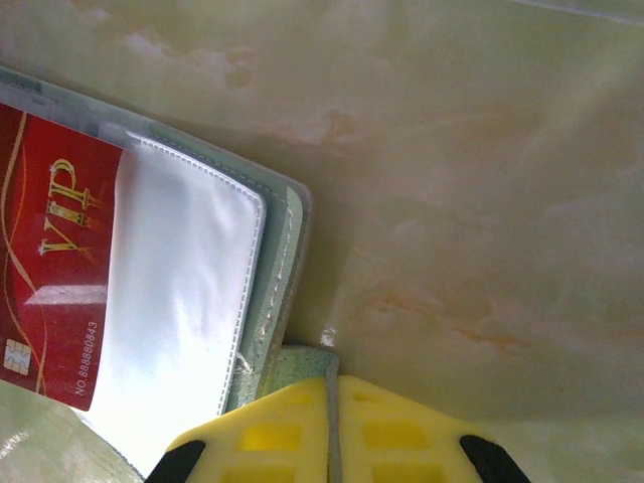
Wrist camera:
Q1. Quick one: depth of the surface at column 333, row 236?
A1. 8.9 centimetres

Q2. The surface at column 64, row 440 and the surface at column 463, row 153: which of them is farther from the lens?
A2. The surface at column 64, row 440

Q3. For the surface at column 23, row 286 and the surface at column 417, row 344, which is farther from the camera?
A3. The surface at column 23, row 286

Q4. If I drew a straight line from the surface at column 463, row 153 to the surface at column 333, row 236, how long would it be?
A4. 3.2 centimetres

